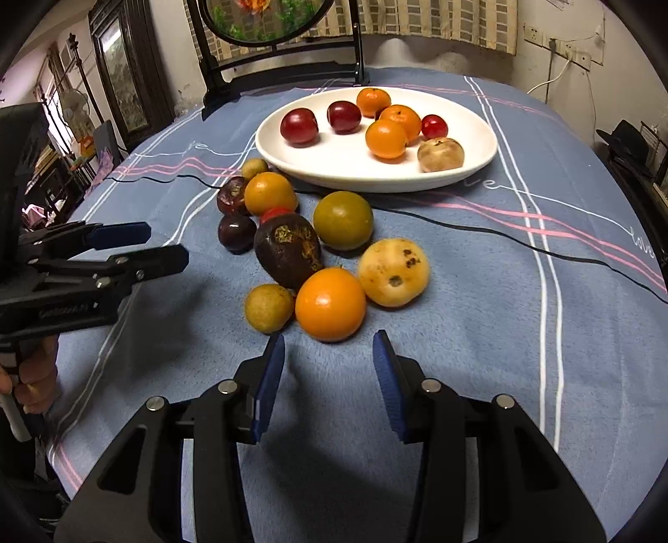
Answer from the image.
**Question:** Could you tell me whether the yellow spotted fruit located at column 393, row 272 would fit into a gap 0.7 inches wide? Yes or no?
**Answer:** No.

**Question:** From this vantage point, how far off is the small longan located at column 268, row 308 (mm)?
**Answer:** 132 millimetres.

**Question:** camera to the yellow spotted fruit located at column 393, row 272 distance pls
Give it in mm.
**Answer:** 122 millimetres.

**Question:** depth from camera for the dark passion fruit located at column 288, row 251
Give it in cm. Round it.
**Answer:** 13 centimetres.

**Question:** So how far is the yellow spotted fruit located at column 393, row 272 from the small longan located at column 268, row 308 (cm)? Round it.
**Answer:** 7 centimetres.

